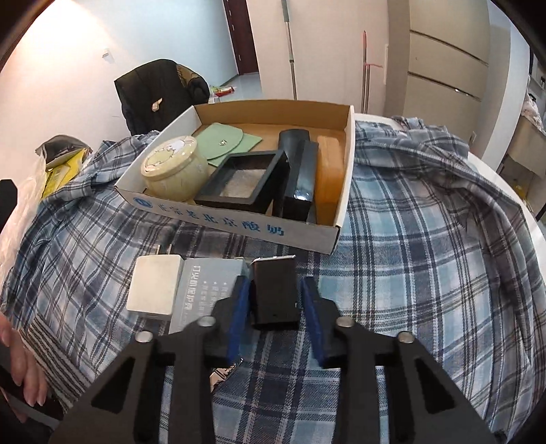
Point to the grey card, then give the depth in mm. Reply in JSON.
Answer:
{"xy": [205, 290], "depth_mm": 130}

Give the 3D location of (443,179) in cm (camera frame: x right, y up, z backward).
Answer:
(19.1, 5.4, -17.1)

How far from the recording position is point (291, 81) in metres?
1.271

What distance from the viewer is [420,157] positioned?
0.552 feet

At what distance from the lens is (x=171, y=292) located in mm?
131

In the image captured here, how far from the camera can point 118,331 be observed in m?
0.131

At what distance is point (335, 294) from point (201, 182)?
168 mm

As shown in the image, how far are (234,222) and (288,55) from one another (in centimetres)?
154.1

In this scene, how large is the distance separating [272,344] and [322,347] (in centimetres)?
6.8

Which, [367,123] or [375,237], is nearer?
[375,237]

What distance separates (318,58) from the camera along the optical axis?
3.518 feet

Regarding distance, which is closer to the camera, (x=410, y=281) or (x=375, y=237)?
(x=410, y=281)

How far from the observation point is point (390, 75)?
940 millimetres

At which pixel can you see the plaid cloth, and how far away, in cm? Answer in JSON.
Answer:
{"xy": [409, 273], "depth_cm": 13.7}

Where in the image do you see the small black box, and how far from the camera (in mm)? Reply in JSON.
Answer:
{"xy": [276, 294], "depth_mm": 103}

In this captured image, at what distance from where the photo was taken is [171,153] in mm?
185

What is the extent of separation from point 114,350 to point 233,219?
161 millimetres

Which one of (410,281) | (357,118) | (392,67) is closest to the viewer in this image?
(410,281)

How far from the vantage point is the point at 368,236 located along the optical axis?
0.532 feet

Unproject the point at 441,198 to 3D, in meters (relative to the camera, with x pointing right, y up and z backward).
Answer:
(0.182, 0.032, -0.171)
